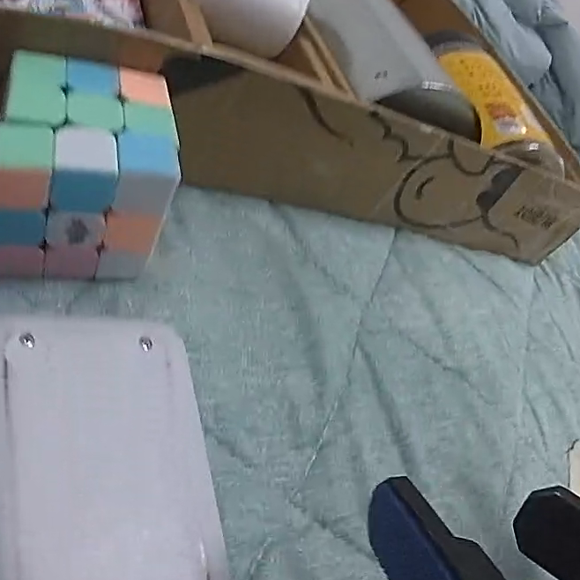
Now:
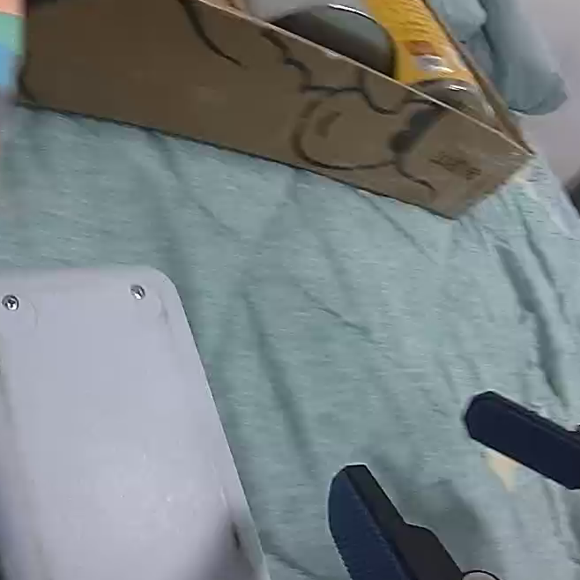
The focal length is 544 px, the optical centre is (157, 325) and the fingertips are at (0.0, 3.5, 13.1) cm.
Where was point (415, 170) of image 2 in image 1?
[500, 223]
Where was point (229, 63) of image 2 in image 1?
[339, 140]
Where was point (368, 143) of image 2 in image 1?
[458, 202]
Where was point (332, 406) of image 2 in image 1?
[437, 440]
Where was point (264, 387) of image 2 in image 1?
[381, 425]
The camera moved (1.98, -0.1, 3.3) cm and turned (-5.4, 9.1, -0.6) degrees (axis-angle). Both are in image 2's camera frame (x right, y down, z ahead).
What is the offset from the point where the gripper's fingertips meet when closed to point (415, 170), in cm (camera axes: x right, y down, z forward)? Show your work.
Match in image 1: (500, 223)
Lens distortion: too large to triangulate
Estimated depth ≈ 27.9 cm
Right of the camera ≈ 14.9 cm
Down from the camera ≈ -9.0 cm
Offset = (right, down, depth) − fingertips = (14.9, -9.0, 27.9) − (0.0, 3.5, 13.1) = (14.9, -12.5, 14.8) cm
Would closing now pinch that exact spot? no
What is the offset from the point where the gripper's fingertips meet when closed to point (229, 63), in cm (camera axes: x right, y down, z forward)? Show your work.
Match in image 1: (339, 140)
Lens distortion: too large to triangulate
Estimated depth ≈ 20.3 cm
Right of the camera ≈ 2.9 cm
Down from the camera ≈ -10.8 cm
Offset = (right, down, depth) − fingertips = (2.9, -10.8, 20.3) − (0.0, 3.5, 13.1) = (2.9, -14.3, 7.2) cm
Would closing now pinch that exact spot? no
